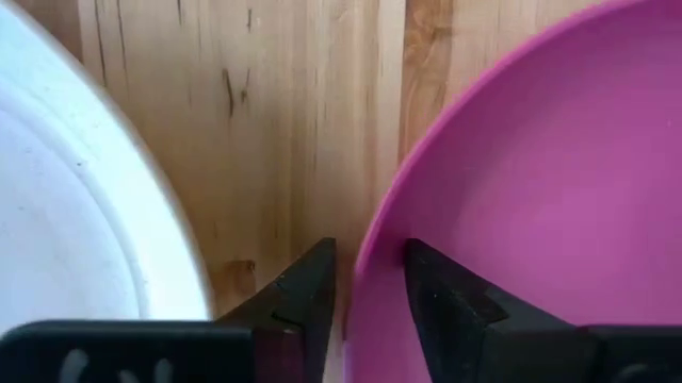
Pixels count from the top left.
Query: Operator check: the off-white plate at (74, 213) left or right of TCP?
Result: left
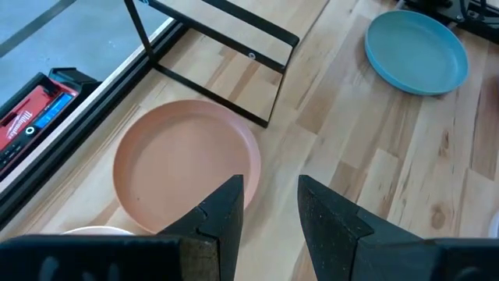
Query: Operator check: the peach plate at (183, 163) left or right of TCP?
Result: left
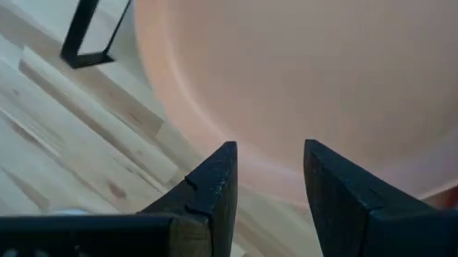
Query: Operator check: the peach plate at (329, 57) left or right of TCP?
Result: right
